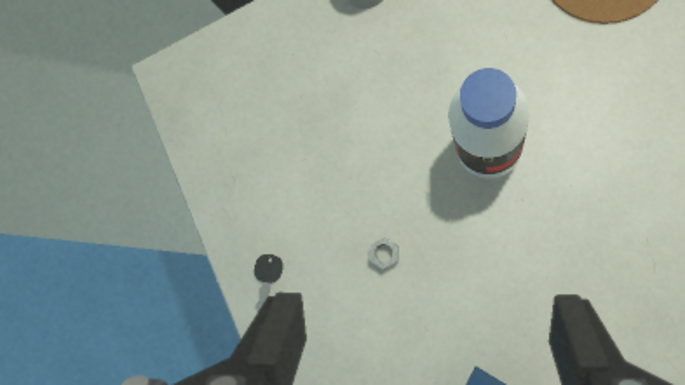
How much distance separates the camera from the spot at pixel <54, 135>? around 161.8 centimetres
How much distance separates the camera from the spot at pixel <483, 359>? around 35.9 centimetres
How much distance separates the camera from the spot at pixel <323, 68>? around 42.8 centimetres
How much distance separates the camera from the spot at pixel <166, 241>? around 147.3 centimetres
How much distance separates the camera from the bottle at <488, 122>? around 27.8 centimetres
How much distance separates the camera from the spot at pixel <122, 2>? around 163.8 centimetres
Work out how much farther the nut at <375, 249> lies from the camera than the spot at pixel <520, 110> does. around 9.1 centimetres
Which is nearer to the camera, would you say: the spot at pixel <149, 215> or the key at <267, 274>? the key at <267, 274>
